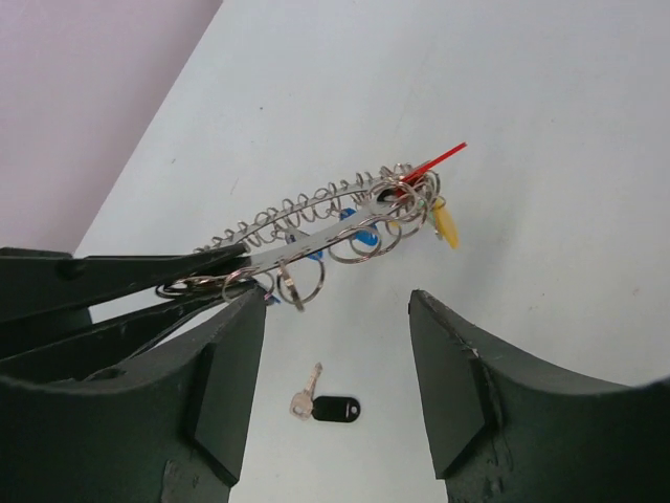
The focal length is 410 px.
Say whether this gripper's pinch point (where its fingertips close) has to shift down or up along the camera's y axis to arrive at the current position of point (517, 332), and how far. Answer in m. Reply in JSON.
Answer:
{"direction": "down", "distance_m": 0.048}

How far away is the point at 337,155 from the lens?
48.6 centimetres

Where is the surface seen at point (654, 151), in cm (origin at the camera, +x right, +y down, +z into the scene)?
(26.8, -8.7, 34.4)

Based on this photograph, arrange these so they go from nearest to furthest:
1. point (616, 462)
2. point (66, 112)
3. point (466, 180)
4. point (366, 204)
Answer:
1. point (616, 462)
2. point (366, 204)
3. point (466, 180)
4. point (66, 112)

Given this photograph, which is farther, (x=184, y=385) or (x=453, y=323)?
(x=453, y=323)

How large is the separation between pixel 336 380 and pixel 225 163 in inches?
13.21

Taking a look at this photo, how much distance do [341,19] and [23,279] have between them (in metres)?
0.559

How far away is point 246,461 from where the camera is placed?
397 millimetres

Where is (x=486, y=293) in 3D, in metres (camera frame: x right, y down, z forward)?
(0.129, 0.035, 0.361)

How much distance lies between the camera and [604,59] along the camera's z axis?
1.279 feet

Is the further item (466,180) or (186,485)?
(466,180)

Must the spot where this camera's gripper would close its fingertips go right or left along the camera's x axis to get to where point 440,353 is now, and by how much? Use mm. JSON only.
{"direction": "right", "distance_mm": 27}

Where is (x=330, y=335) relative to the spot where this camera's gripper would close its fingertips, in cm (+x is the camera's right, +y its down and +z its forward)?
(-0.8, 6.4, 25.8)

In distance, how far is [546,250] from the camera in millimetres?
352

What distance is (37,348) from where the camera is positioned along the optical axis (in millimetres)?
131

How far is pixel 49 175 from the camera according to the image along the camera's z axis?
60.7 centimetres

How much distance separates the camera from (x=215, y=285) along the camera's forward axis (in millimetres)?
186

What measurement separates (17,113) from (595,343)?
0.734 m

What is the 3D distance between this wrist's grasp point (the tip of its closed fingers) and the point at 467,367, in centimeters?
7.2

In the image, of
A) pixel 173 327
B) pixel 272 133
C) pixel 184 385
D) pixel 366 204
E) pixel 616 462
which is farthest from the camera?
pixel 272 133

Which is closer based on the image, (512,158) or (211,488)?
(211,488)

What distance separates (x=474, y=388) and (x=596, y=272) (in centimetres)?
31.1

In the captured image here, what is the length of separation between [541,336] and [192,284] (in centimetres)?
27.9

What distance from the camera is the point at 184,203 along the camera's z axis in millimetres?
566

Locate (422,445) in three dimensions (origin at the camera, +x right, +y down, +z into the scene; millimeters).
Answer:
(69, 158, 337)

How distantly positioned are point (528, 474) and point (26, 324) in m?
0.148

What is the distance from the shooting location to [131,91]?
2.202ft
